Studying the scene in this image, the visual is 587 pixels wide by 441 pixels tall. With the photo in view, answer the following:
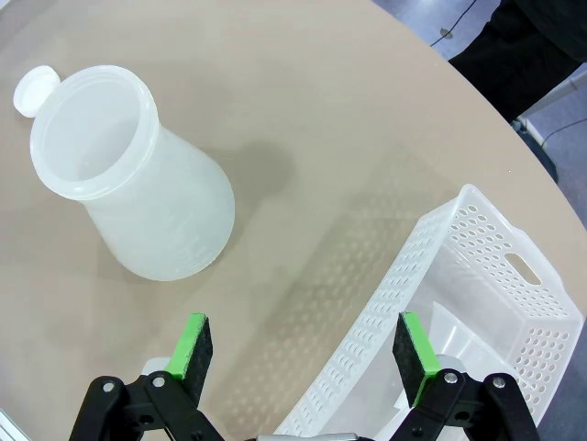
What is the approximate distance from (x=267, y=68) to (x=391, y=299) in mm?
226

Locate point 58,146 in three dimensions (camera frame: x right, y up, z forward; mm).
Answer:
(-82, 27, 92)

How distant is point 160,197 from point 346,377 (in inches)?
6.25

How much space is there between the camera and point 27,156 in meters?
0.234

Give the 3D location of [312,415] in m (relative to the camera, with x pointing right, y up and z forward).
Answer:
(0.012, -0.132, 0.204)

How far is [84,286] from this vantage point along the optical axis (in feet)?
0.765

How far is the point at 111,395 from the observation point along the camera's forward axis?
0.259ft

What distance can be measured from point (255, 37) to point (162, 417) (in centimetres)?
31.5

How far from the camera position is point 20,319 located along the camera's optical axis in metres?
0.216

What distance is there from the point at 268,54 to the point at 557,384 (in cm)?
42.2

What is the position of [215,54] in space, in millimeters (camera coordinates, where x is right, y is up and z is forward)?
(-74, 158, 277)

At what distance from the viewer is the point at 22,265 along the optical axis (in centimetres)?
22.3

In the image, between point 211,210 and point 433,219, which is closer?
point 211,210

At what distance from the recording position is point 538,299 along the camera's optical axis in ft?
0.872

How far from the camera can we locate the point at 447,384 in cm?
8.3

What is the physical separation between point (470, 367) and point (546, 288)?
10.9 centimetres

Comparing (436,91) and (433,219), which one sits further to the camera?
(436,91)

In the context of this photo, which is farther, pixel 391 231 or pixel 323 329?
pixel 391 231

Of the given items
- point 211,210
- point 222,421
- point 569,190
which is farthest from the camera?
point 569,190

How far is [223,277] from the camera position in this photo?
0.255 meters

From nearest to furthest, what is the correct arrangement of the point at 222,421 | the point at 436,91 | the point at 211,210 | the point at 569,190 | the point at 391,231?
the point at 211,210
the point at 222,421
the point at 391,231
the point at 436,91
the point at 569,190

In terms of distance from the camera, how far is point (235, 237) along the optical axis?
0.855 ft

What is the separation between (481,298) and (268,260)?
0.216 metres
